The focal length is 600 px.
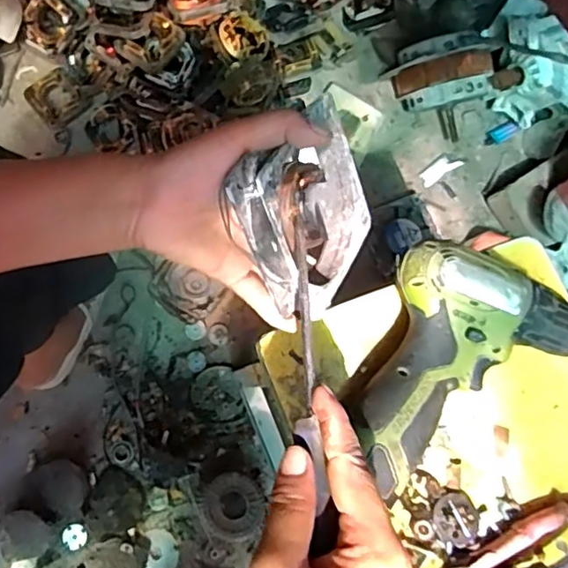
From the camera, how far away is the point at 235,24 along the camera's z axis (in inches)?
34.18

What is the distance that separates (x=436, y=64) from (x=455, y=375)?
0.61m

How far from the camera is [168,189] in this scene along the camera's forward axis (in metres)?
0.34

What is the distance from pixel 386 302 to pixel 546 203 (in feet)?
1.76

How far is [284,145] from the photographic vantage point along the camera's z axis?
34.6 cm

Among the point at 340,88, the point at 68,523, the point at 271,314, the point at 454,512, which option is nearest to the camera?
the point at 271,314

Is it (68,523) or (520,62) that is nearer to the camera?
(68,523)

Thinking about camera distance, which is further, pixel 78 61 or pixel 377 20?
pixel 377 20

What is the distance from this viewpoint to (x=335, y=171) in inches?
17.07

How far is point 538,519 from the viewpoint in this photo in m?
0.45

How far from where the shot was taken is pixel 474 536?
44.8 cm

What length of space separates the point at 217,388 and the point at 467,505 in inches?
18.19

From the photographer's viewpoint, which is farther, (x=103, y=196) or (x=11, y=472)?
(x=11, y=472)

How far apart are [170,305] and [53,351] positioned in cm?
16.6

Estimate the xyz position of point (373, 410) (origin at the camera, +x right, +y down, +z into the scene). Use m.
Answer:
(0.055, 0.082, 0.415)

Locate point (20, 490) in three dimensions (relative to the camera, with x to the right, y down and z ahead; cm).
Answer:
(-35.2, 27.6, 77.1)

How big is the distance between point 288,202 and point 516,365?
0.740 ft

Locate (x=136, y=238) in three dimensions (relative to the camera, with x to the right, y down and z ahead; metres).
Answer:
(-0.091, -0.028, 0.356)

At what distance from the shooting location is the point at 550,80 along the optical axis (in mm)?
904

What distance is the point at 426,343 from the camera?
43.1cm

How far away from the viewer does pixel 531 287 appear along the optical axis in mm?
444

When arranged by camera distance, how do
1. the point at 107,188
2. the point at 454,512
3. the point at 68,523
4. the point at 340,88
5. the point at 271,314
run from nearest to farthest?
1. the point at 107,188
2. the point at 271,314
3. the point at 454,512
4. the point at 68,523
5. the point at 340,88

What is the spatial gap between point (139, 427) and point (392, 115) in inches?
24.42
